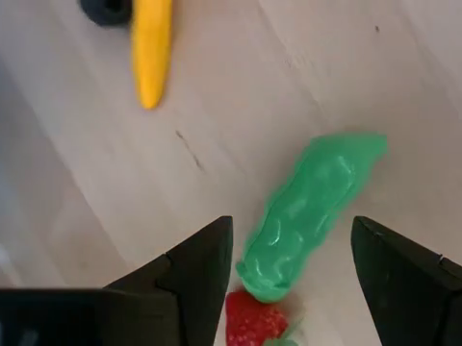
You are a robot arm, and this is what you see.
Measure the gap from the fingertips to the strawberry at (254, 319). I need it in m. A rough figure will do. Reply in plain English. Distance from the claw tips to the strawberry at (254, 319) is estimated at 0.06 meters.
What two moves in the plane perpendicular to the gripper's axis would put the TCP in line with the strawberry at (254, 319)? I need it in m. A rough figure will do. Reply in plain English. To line the gripper up with the strawberry at (254, 319) in its own frame, it should move 0.02 meters left and 0.05 meters down.
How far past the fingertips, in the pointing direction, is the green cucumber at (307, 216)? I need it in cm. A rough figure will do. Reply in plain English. Along where the gripper points, the separation between its tips and the green cucumber at (307, 216) is 1 centimeter.
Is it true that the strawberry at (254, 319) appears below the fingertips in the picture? Yes.
